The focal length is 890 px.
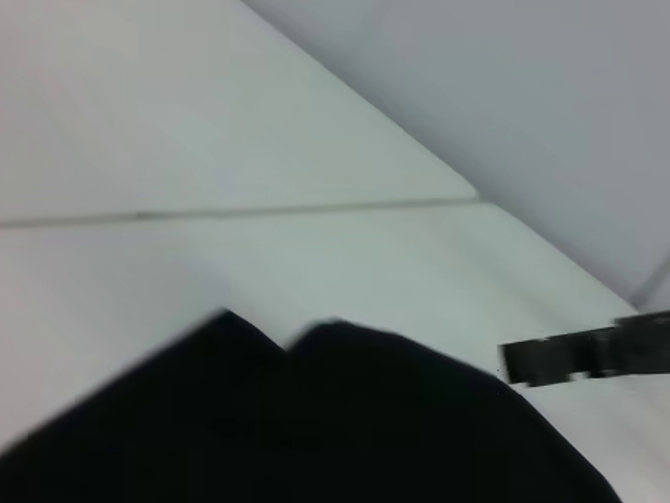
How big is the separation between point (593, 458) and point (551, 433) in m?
0.057

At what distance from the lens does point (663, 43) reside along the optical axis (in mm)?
796

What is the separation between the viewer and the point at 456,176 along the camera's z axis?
0.862 metres

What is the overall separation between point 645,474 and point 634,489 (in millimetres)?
28

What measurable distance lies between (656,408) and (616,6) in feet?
1.220

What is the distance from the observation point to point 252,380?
38.5cm

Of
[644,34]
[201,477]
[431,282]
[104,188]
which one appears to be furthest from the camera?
[644,34]

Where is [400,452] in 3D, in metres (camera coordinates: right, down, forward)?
(0.029, 0.088, 0.394)

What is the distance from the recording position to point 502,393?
18.95 inches

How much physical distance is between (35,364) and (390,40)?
670 millimetres

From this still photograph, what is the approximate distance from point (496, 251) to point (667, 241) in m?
0.179

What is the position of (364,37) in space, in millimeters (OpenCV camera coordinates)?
(31, -226, 939)

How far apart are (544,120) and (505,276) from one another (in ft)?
0.724

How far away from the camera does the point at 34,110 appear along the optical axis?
497 millimetres

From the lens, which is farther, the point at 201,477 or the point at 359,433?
the point at 359,433

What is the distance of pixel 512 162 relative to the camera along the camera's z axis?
879mm

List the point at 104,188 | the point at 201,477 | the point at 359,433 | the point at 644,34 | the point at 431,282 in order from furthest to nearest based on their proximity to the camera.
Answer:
1. the point at 644,34
2. the point at 431,282
3. the point at 104,188
4. the point at 359,433
5. the point at 201,477

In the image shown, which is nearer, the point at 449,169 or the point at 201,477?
the point at 201,477

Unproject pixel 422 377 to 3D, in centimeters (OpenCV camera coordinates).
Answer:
(4.4, 6.4, 45.4)

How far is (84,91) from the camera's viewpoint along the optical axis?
55.8 cm

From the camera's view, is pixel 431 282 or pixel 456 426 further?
pixel 431 282

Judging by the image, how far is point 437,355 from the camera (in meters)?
0.492

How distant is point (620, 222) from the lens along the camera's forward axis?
0.836 m
